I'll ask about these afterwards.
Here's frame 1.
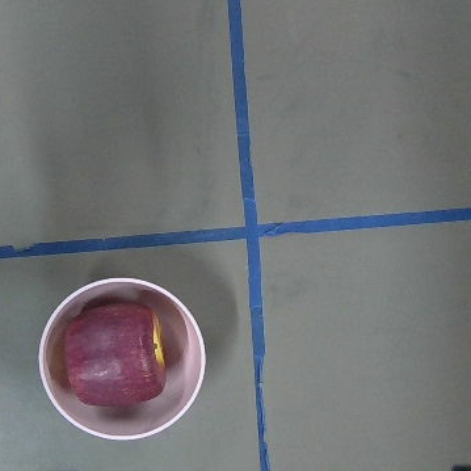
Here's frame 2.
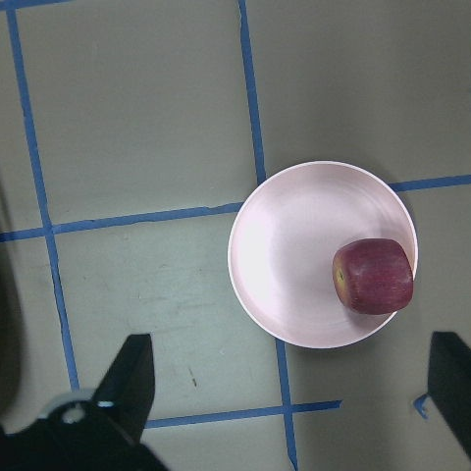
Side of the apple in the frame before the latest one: left.
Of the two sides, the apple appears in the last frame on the right.
